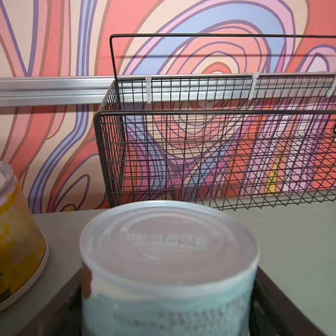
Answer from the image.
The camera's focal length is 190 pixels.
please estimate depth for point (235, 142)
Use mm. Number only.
363
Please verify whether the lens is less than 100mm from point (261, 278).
Yes
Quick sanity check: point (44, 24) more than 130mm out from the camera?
Yes
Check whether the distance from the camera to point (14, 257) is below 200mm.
Yes
